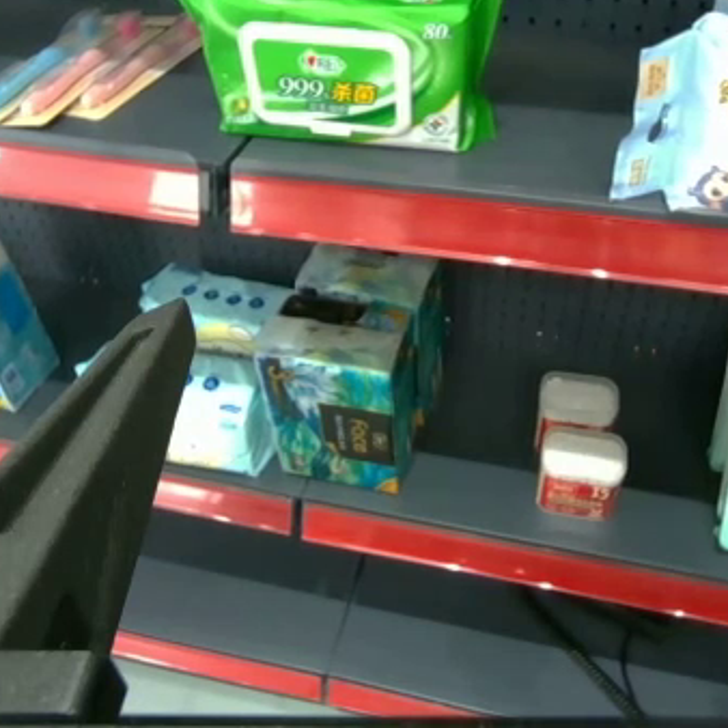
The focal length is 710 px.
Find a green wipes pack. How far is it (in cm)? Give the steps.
Position in the image: (345, 52)
Edge pixels: (206, 48), (483, 65)
Span in the image = √((483 - 206)² + (65 - 48)²) = 278 px
Actual span ≈ 18.4 cm
Depth = focal length × actual span / span in the image = 710 × 18.4 / 278 = 47.0 cm
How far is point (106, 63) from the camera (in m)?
0.573
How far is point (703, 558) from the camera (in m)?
0.690
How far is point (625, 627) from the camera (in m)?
0.980
